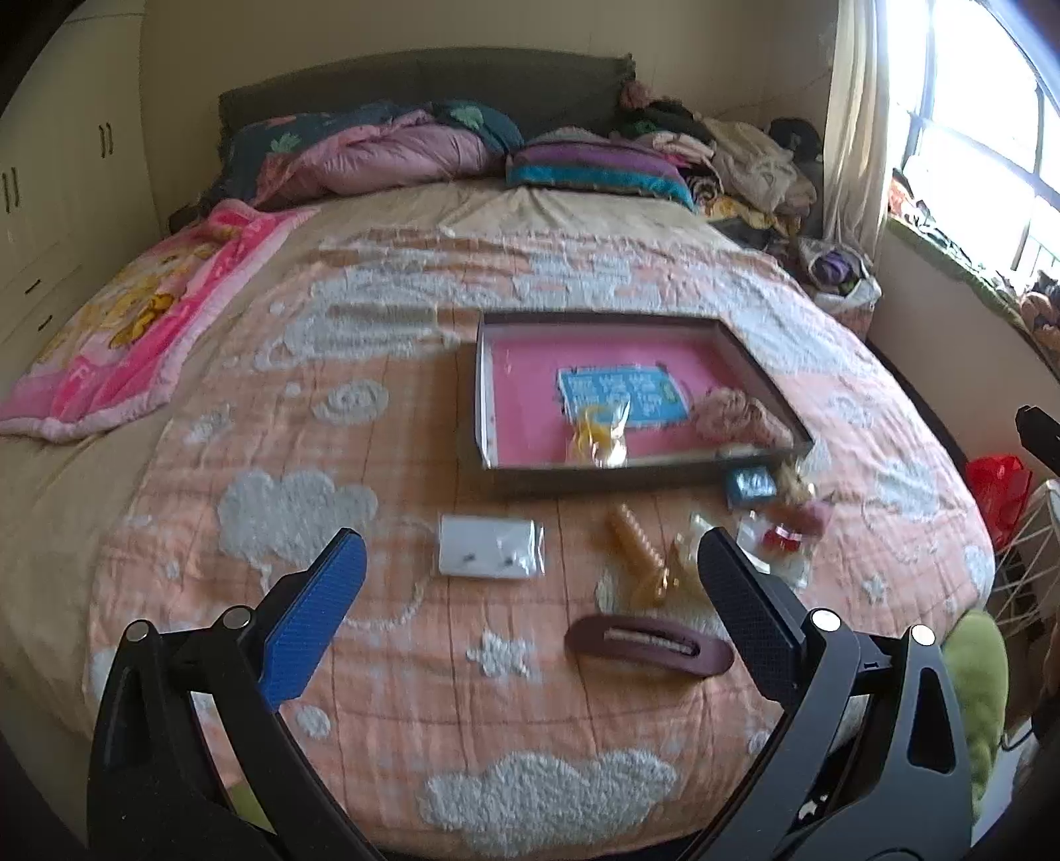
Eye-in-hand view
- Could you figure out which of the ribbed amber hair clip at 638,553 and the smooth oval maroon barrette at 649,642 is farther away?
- the ribbed amber hair clip
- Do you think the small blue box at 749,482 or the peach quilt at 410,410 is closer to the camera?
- the small blue box
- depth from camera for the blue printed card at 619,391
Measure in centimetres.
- 39.9 centimetres
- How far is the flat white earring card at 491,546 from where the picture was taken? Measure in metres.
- 0.262 metres
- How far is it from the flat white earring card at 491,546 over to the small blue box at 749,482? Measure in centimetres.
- 21.1 centimetres
